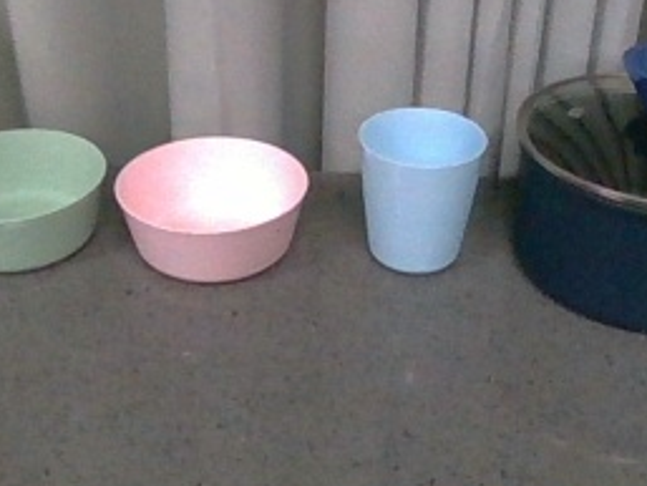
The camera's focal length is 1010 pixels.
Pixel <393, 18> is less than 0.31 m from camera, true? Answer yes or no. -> no
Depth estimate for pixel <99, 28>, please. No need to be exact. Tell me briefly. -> Pixel <99, 28> is at a depth of 0.67 m.
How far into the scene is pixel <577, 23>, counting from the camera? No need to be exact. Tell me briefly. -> The distance from the camera to pixel <577, 23> is 0.63 m.
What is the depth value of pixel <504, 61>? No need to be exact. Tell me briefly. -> Pixel <504, 61> has a depth from the camera of 0.65 m.
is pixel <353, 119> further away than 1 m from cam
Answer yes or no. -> no
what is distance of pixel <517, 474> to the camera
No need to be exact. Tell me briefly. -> Seen from the camera, pixel <517, 474> lies at a depth of 0.47 m.
